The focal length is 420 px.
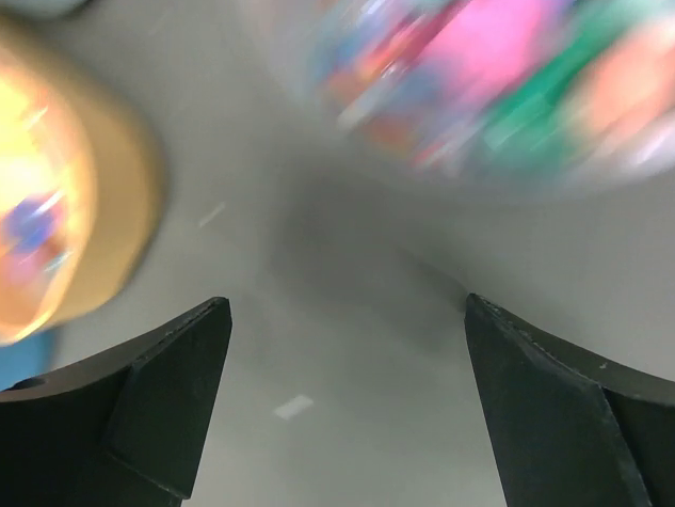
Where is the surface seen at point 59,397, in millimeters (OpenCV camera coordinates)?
(-42, 22, 63)

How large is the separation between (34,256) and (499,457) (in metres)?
0.20

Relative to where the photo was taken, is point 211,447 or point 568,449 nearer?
point 568,449

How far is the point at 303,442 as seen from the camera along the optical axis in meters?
0.18

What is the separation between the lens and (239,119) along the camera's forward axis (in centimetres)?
15.6

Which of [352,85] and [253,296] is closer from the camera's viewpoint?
[352,85]

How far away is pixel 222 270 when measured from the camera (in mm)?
171

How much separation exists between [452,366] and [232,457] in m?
0.11

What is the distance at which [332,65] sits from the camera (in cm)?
14.1

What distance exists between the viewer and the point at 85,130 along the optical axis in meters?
0.15

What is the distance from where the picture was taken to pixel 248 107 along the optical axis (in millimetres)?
153

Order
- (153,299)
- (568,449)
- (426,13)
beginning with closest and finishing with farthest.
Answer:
(568,449), (426,13), (153,299)

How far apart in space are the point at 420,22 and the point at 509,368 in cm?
10.5

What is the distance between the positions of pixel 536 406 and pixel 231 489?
160mm

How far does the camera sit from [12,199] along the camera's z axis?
0.591 ft

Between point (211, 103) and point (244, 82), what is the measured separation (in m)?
0.02

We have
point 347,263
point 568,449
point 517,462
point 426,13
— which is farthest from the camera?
point 347,263

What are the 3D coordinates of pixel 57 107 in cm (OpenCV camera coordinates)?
(-9.5, -4.9, 14.0)

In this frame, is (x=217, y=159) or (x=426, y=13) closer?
(x=426, y=13)

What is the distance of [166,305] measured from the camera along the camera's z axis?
18.4cm

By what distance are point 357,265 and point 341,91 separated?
0.06 m

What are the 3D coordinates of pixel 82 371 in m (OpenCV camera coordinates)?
(-0.050, 0.023, 0.082)

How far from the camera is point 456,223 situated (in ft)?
0.46
